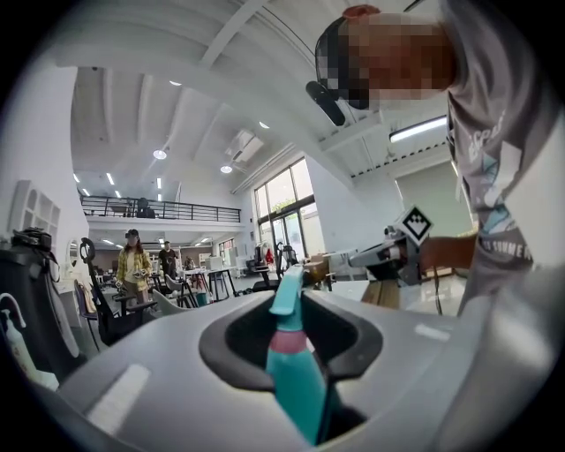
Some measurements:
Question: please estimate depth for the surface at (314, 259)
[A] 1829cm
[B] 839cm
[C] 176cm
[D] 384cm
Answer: D

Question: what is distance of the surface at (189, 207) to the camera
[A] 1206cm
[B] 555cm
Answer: B

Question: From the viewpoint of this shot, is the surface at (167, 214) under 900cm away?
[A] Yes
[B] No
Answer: A

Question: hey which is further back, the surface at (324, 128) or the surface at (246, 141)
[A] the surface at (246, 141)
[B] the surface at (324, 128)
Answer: A

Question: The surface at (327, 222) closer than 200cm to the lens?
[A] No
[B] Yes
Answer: A

